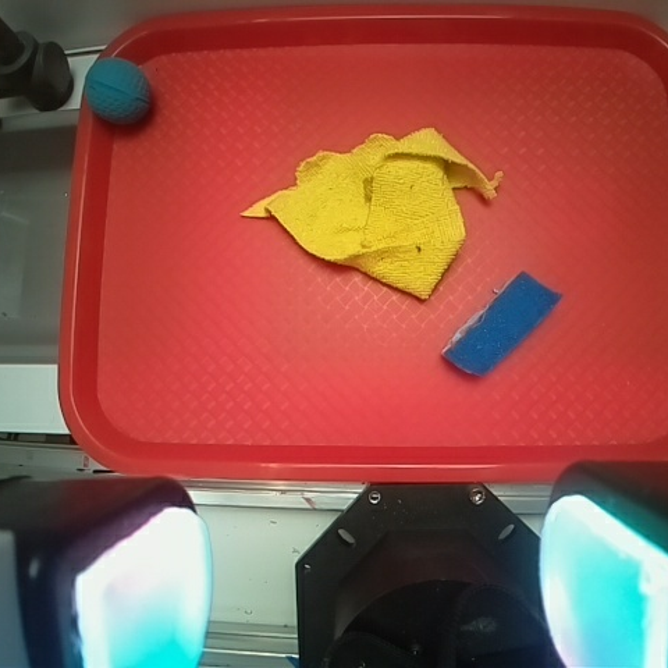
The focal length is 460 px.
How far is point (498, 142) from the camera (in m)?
0.312
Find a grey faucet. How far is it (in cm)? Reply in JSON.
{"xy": [0, 63], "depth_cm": 28.1}
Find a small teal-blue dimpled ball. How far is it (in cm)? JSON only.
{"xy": [120, 91], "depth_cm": 30.1}
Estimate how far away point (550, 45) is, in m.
0.318
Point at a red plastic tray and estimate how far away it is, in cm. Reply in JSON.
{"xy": [395, 451], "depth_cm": 29.5}
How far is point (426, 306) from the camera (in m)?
0.305
